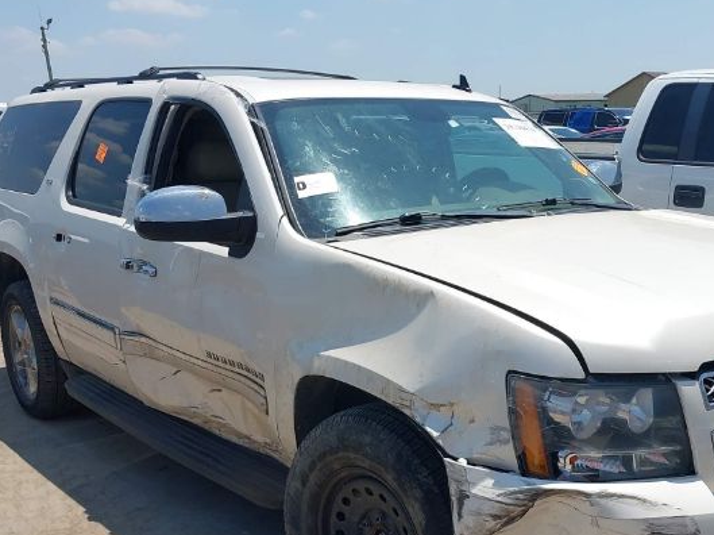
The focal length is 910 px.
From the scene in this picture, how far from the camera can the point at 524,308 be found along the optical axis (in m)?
2.49

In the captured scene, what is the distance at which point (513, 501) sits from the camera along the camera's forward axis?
232 centimetres

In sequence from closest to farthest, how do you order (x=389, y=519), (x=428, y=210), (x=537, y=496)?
(x=537, y=496), (x=389, y=519), (x=428, y=210)

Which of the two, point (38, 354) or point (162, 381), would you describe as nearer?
point (162, 381)

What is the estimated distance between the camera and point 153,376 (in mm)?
4173

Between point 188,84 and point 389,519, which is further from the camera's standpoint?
point 188,84

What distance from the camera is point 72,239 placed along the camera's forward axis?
15.6ft

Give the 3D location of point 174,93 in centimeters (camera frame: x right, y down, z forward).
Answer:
(-80, -77, 420)

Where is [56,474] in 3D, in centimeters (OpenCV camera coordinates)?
(-159, 110, 494)

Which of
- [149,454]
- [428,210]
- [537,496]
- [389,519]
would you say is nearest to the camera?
[537,496]

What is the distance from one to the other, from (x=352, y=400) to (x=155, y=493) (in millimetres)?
1861

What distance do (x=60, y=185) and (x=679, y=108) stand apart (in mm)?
4078

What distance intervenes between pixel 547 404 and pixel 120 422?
276 cm

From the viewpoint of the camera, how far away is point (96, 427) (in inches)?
222

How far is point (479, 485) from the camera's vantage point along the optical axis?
7.86ft

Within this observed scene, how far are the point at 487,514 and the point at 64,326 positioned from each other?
327cm

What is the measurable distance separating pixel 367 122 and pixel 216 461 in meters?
1.55

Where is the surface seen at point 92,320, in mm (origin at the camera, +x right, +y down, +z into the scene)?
(-1297, 267, 4622)

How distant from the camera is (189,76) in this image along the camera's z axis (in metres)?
4.27

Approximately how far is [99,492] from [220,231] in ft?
6.51

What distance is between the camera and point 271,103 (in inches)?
148

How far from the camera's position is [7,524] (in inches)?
171

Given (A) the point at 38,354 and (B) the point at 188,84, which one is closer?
(B) the point at 188,84
